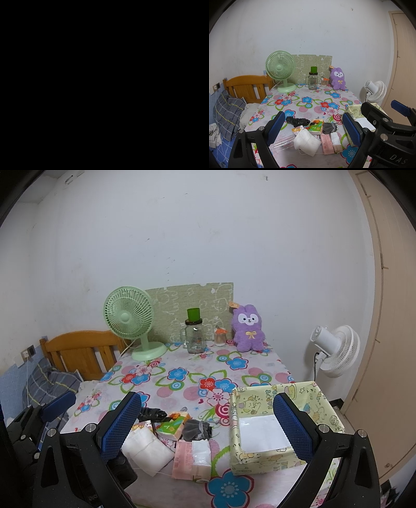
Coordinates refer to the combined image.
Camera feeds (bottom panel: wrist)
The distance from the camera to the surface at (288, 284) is 67.7 centimeters.
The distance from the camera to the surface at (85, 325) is 77.1 centimeters.
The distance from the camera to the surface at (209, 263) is 65.7 centimeters.
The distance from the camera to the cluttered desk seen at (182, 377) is 52.7 centimeters.
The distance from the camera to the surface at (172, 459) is 26.2 centimeters.
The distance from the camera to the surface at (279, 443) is 26.4 centimeters.
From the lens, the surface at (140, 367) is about 60.3 centimeters away.
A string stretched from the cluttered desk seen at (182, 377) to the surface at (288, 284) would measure 66.4 centimeters.
